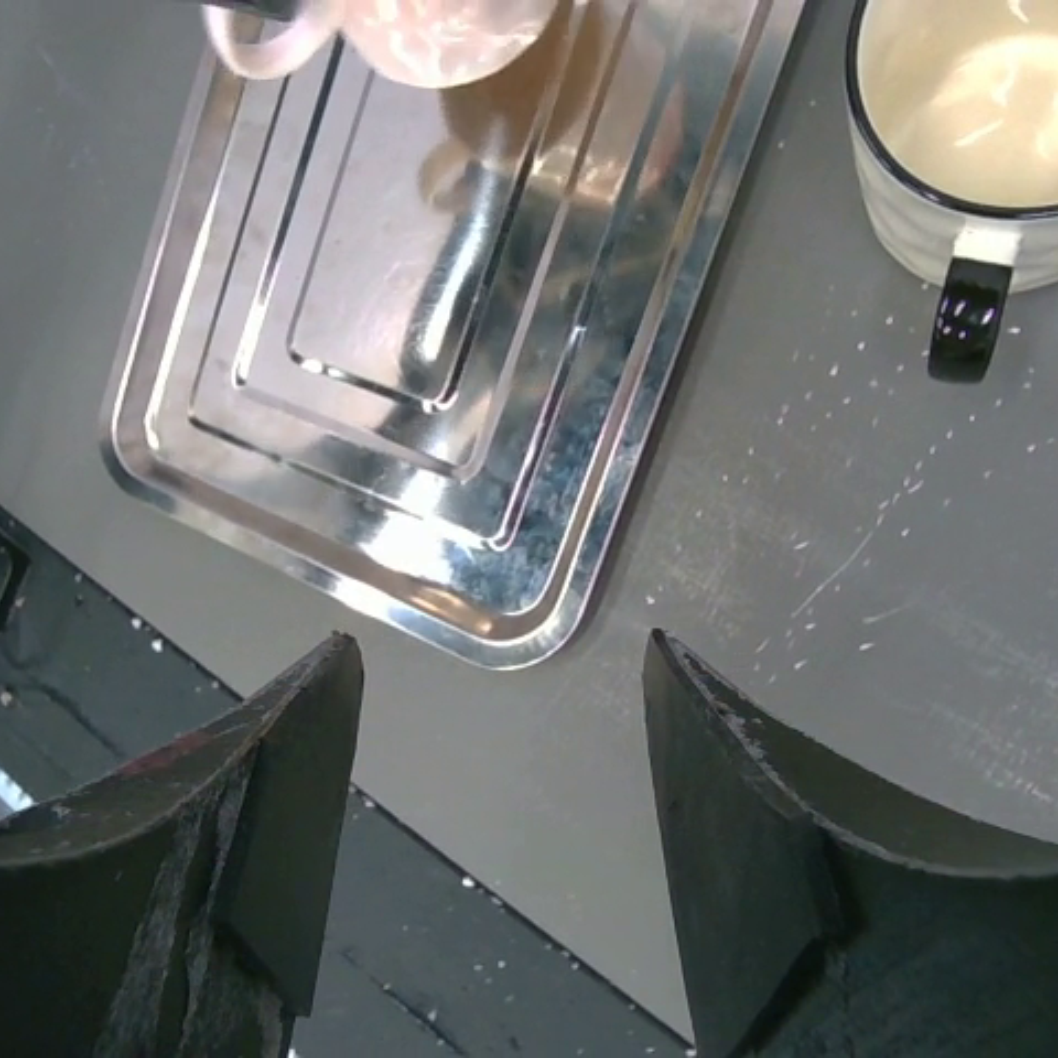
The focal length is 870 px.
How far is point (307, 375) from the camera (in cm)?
37.9
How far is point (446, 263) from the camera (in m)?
0.35
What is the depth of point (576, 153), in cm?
33.1
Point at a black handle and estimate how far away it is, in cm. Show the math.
Pixel: (977, 285)
Edge pixels: (954, 383), (981, 262)
Span in pixels = sqrt((981 - 954)**2 + (383 - 262)**2) = 124 px
True span ~ 3.1 cm
Depth = focal length * true span / span in pixels = 870 * 3.1 / 124 = 21.8 cm
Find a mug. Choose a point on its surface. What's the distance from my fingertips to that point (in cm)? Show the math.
Where the fingertips would meet: at (502, 654), depth ~ 14.9 cm
Mug: at (419, 42), depth ~ 29.1 cm
Forward = object depth - fingertip depth = 29.1 - 14.9 = 14.2 cm
Right of the fingertips ~ -3.2 cm
Down from the fingertips ~ -18.8 cm
Distance = sqrt(forward**2 + right**2 + down**2) = sqrt(14.2**2 + (-3.2)**2 + (-18.8)**2) = 23.8 cm
